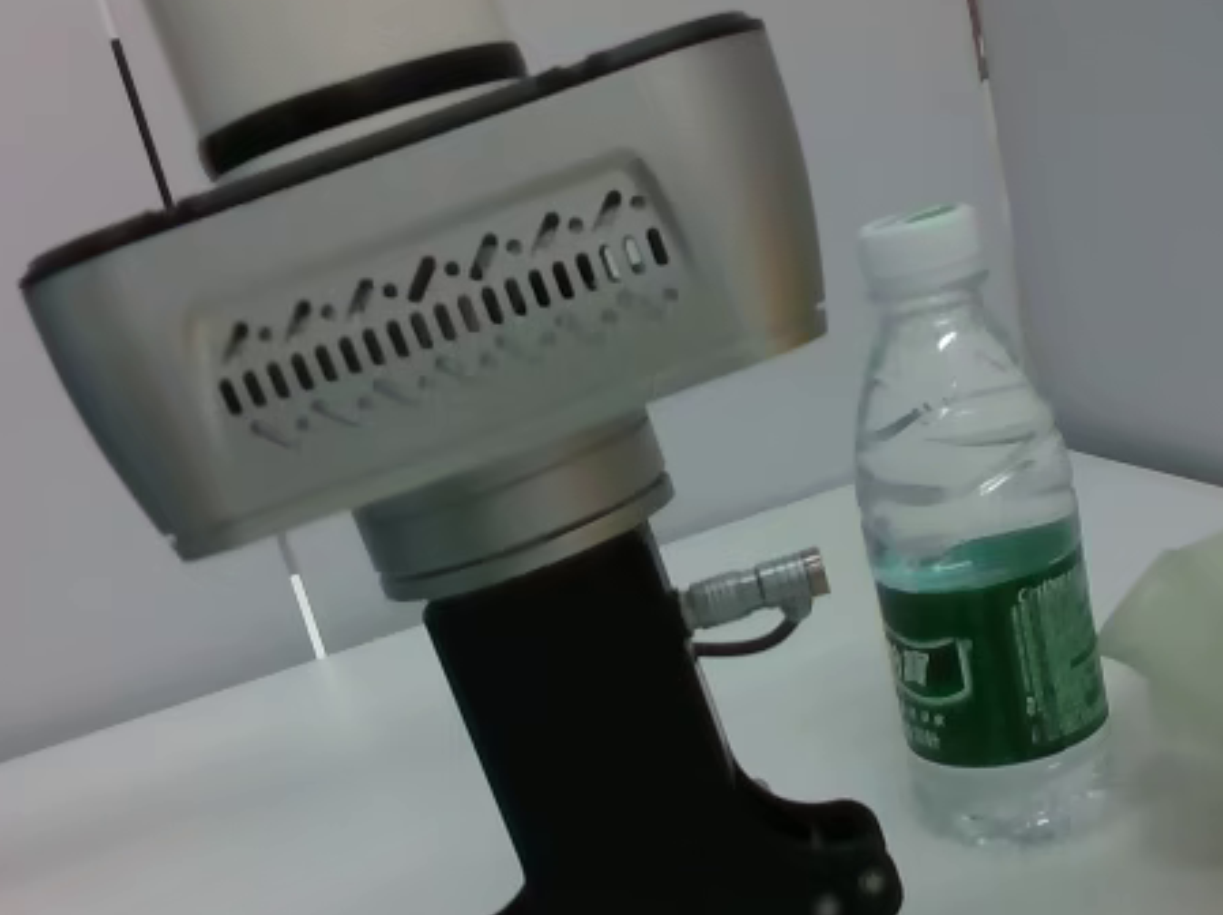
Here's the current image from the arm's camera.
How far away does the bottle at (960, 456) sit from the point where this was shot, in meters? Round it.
The camera is 0.43 m from the bottle at (960, 456).
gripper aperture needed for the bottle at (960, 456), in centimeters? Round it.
Approximately 6 cm.
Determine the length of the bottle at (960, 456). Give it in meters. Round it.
Probably 0.18 m.
